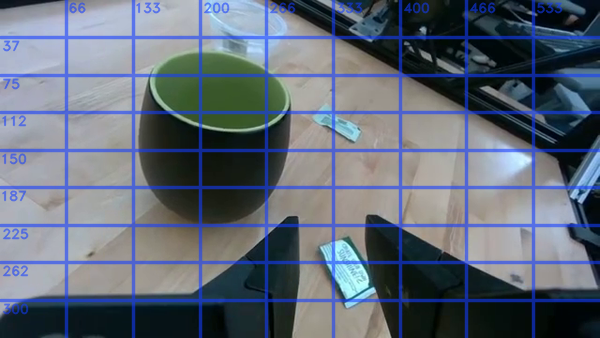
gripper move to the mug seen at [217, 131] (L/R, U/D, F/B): left 56mm, up 20mm and forward 65mm
